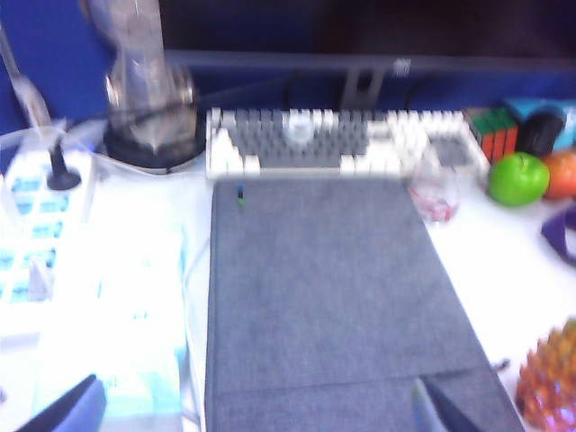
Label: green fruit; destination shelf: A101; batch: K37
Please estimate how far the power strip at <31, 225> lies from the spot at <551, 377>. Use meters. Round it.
0.54
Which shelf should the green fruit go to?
The green fruit should go to shelf A101.
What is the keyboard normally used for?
It is used for typing on a computer.
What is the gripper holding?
The gripper isn't holding anything.
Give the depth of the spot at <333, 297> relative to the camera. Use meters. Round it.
0.44
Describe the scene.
A dark grey mat lies on a white desk, with a grey and white keyboard behind it and a dark screen at the back. A white power strip and a pale blue and white packet are on the left. On the right are a green fruit, an orange fruit, a colourful puzzle cube and a bumpy orange object.
